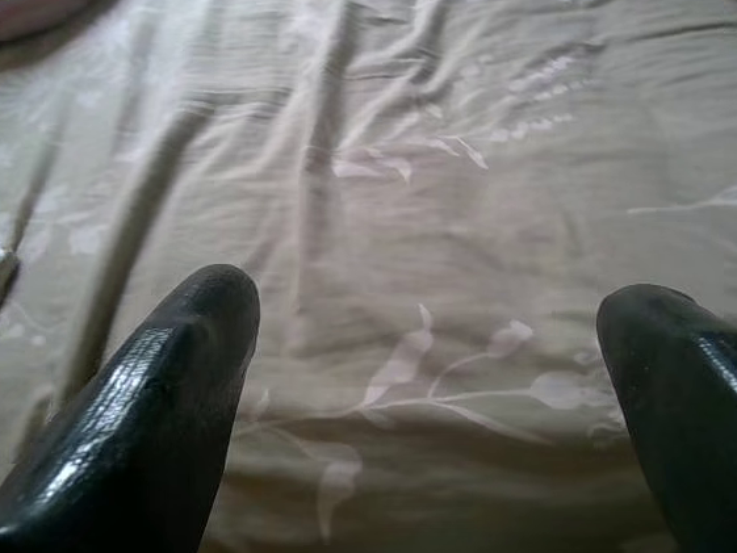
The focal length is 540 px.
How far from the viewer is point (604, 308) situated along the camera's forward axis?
0.326ft

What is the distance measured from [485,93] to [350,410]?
0.918ft

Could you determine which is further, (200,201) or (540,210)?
(200,201)

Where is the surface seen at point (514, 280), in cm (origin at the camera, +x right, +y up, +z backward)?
(8.7, -0.3, -31.4)

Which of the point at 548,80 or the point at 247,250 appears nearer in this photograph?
the point at 247,250

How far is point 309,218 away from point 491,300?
0.143 m

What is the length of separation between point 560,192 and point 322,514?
0.247 meters

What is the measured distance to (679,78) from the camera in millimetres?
392

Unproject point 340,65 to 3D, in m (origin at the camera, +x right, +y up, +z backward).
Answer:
(-0.025, 0.189, -0.473)

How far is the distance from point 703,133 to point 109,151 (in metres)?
0.468

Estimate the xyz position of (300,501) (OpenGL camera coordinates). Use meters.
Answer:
(-0.036, -0.120, -0.283)

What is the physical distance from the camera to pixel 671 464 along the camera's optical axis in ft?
0.247

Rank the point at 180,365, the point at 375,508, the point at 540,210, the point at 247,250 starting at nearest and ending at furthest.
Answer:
1. the point at 180,365
2. the point at 375,508
3. the point at 540,210
4. the point at 247,250

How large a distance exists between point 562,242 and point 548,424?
0.378 feet

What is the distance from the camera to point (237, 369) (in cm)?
9.2

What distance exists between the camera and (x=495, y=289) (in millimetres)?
312

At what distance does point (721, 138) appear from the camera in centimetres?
34.7

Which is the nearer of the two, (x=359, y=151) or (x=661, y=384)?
(x=661, y=384)

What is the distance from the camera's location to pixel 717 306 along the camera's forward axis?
0.908 ft

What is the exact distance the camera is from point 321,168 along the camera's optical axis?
0.403 metres

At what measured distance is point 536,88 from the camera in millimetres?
416

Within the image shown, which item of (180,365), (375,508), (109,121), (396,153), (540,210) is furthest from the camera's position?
(109,121)

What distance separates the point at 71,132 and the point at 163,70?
10.4 centimetres
